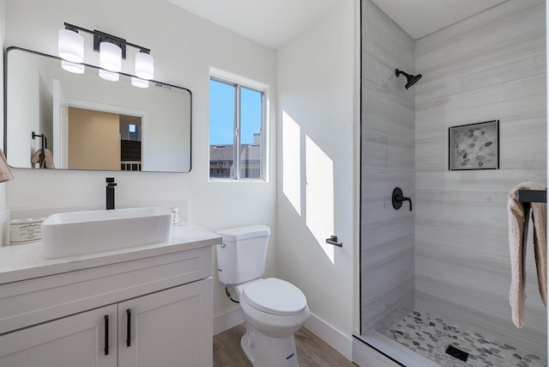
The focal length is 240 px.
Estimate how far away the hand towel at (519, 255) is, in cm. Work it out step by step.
Endpoints: (523, 182), (522, 326)
True span ~ 39.5 cm
Span in pixels = sqrt((523 - 522)**2 + (326 - 182)**2) = 144 px
Distance from the camera = focal length * true span / span in pixels = 240 * 39.5 / 144 = 65.8 cm
